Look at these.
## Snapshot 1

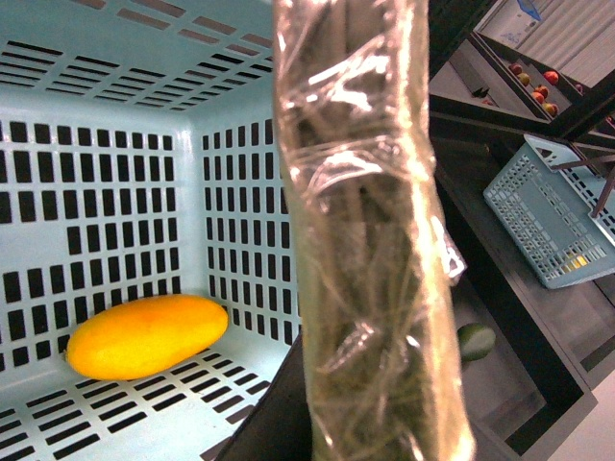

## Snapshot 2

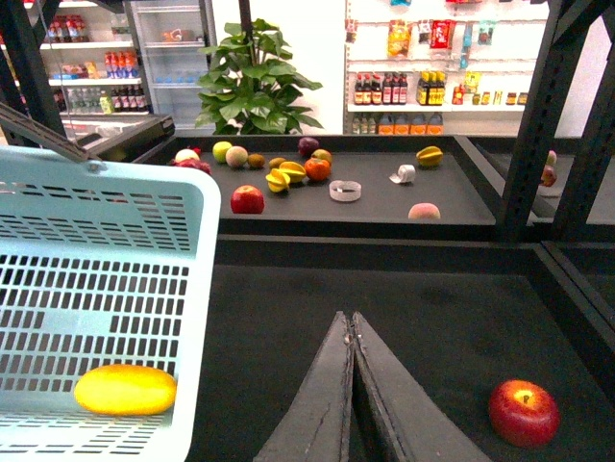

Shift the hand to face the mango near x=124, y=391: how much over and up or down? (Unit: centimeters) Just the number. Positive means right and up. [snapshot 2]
[-21.7, -29.9]
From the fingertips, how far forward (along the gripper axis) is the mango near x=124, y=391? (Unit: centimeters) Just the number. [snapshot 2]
20.8
